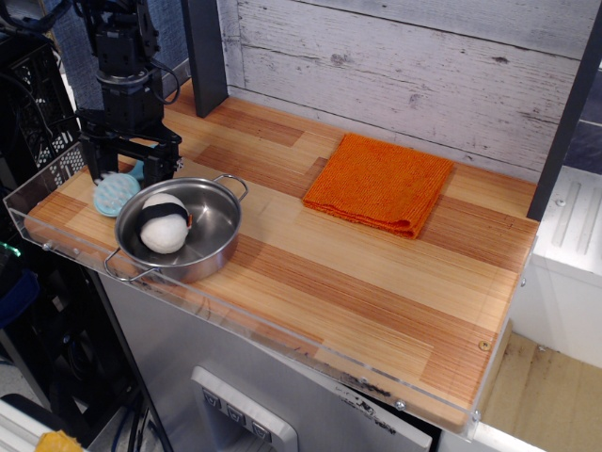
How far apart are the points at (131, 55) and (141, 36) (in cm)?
1.7
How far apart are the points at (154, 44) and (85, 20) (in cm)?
5.6
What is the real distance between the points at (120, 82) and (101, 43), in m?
0.03
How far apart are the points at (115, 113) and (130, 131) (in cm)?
1.8
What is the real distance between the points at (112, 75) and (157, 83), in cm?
4.3
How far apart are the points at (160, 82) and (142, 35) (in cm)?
5.8
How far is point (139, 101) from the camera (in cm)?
46.8
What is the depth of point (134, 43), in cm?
43.7
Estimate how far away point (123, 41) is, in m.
0.43
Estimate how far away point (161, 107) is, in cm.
49.8
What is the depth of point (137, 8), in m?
0.42
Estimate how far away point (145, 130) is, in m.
0.48
